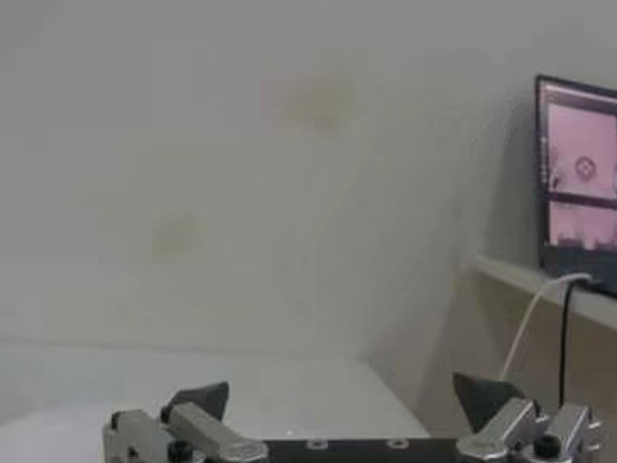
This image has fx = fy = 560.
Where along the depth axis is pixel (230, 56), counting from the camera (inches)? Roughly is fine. Approximately 27 inches
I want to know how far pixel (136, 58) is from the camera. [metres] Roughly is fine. Approximately 0.65 metres
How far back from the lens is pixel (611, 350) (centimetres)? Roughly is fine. Approximately 88 centimetres
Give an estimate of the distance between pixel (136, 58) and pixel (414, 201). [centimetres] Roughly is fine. Approximately 41 centimetres
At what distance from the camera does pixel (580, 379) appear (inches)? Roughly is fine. Approximately 34 inches
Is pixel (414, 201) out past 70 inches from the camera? No
